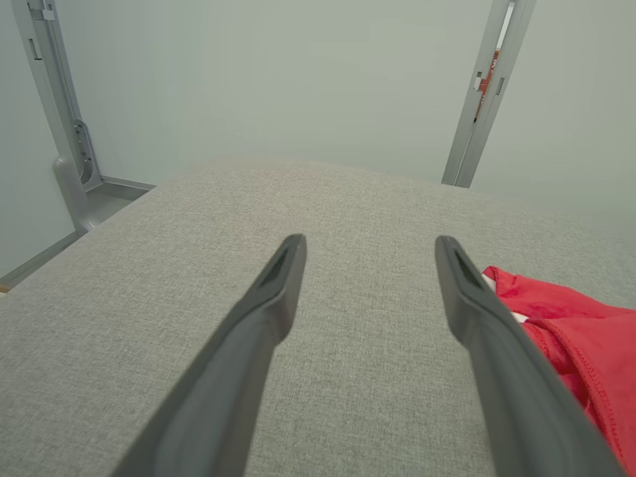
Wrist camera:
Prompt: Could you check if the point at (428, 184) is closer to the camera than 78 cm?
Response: yes

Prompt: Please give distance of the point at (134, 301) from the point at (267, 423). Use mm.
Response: Looks like 138 mm.

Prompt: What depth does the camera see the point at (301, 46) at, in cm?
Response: Approximately 68.6 cm.

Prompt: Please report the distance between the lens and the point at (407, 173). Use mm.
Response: Roughly 775 mm.

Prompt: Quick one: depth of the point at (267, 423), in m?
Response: Close to 0.188 m.

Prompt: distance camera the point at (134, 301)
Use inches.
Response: The depth is 10.0 in.

